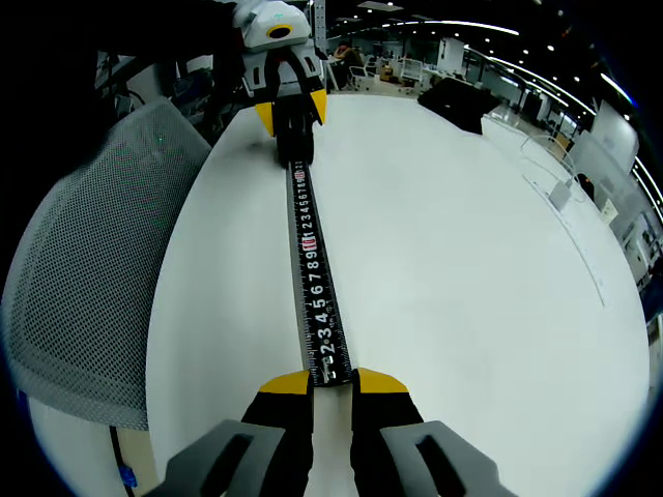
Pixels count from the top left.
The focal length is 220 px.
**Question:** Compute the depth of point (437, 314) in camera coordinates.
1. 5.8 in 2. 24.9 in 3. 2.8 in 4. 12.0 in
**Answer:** 1

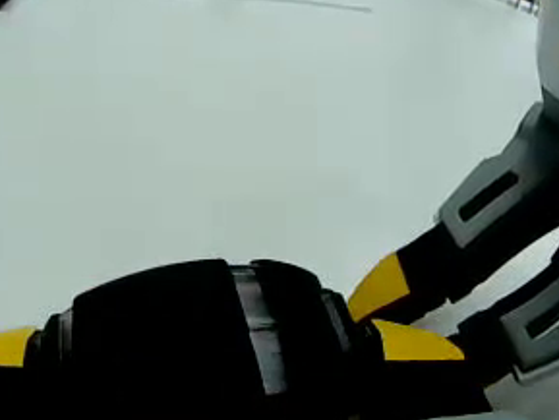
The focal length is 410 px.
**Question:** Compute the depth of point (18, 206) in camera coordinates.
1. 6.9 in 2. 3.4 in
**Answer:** 1

